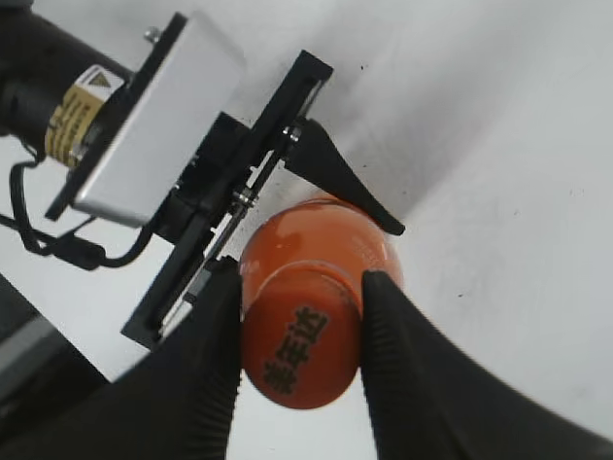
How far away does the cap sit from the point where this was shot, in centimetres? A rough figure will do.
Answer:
11 cm
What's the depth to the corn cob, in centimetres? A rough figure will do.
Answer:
corn cob not visible
